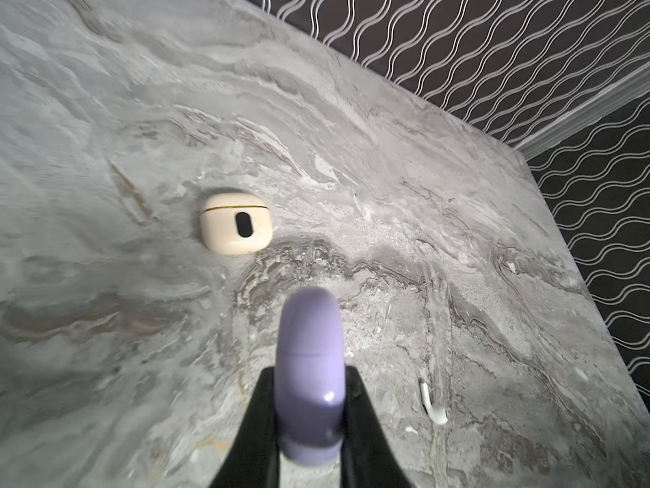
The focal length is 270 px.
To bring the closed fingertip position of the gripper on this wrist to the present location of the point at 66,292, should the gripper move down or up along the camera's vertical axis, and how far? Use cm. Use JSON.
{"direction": "up", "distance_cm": 2.0}

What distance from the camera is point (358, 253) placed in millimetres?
285

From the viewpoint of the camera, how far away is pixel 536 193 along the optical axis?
666 millimetres

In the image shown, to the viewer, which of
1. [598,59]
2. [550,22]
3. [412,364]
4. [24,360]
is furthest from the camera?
[598,59]

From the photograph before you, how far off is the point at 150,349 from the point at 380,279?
0.683 feet

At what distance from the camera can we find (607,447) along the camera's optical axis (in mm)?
409

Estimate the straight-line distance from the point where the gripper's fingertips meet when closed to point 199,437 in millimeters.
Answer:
115

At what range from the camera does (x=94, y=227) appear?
0.17 m

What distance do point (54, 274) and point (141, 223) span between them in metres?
0.05

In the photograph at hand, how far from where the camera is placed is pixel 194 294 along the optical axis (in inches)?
7.42

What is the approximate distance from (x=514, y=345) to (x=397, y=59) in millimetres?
468

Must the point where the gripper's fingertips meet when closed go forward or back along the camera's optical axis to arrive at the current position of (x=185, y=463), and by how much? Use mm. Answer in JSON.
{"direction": "forward", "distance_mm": 61}

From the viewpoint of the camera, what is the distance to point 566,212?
0.69 metres

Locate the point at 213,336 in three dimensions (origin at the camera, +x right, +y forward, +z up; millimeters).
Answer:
(-77, 186, -58)

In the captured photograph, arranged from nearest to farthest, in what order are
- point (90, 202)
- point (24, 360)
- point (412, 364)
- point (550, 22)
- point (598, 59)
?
point (24, 360) → point (90, 202) → point (412, 364) → point (550, 22) → point (598, 59)

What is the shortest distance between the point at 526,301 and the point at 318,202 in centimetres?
37.8

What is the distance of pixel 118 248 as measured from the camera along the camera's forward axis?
0.566 ft

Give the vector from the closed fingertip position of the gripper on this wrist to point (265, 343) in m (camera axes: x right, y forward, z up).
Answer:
(-0.040, 0.107, -0.022)

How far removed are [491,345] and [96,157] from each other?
0.44 meters

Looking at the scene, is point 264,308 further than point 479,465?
No

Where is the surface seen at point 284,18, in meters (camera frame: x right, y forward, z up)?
(-0.063, 0.399, 0.325)

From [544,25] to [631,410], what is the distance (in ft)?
2.06

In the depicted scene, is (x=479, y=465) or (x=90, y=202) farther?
(x=479, y=465)

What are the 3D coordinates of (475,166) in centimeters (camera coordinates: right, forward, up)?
(29.1, 53.4, 14.2)

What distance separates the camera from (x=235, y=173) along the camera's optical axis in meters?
0.24

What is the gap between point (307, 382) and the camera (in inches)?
2.80

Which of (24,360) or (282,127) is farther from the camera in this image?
(282,127)
